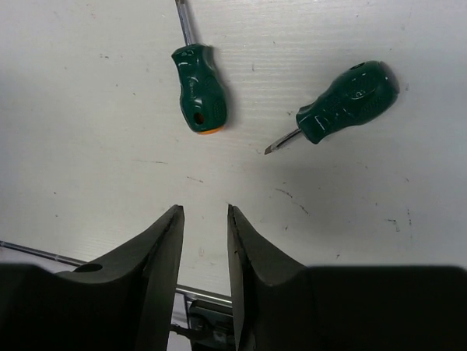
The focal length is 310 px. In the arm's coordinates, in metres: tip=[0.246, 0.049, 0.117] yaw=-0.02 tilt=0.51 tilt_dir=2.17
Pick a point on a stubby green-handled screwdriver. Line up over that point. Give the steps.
Stubby green-handled screwdriver: at (203, 103)
Spot straight below the gripper: (253, 138)
Offset right in the image ~ -0.029 m
Offset up in the image ~ 0.032 m
Image right, in the arm's axes = (cos(yaw), sin(yaw)) = (cos(-0.02), sin(-0.02)) = (1.000, -0.020)
Image up, in the arm's axes = (-sin(yaw), cos(yaw)) = (0.020, 1.000)
Move = offset right * image right + offset up * image up = -0.029 * (1.000, -0.020) + 0.032 * (0.020, 1.000) = (-0.028, 0.033) m
Target = tip + move = (0.246, 0.049) + (-0.028, 0.033) = (0.218, 0.082) m
Length of the move = sqrt((-0.028)**2 + 0.033**2) = 0.043 m
Lined up already (within 0.02 m)? 0.043 >= 0.02, so no
